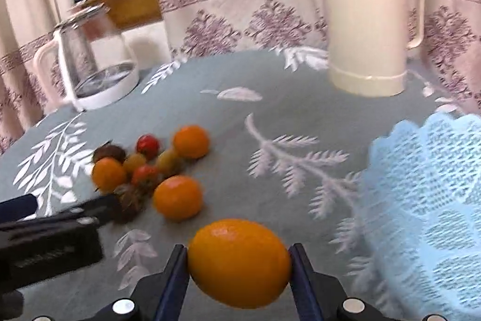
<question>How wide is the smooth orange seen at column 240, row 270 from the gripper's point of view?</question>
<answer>4.1 centimetres</answer>
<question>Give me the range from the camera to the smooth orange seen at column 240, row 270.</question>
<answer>10.2 centimetres</answer>
